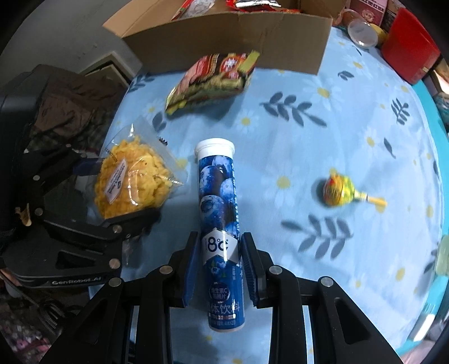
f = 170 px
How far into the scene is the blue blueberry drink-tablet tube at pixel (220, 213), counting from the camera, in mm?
About 111 millimeters from the camera.
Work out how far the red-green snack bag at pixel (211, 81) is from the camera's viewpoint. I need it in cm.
Looks like 12.1 centimeters.
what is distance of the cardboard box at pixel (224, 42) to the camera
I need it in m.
The cardboard box at pixel (224, 42) sits about 0.130 meters away.
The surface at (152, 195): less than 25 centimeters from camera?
yes
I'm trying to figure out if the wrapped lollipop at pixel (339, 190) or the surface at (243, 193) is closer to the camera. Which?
Going with the wrapped lollipop at pixel (339, 190).
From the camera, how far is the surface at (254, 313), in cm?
Roughly 11.9 centimeters from the viewpoint.
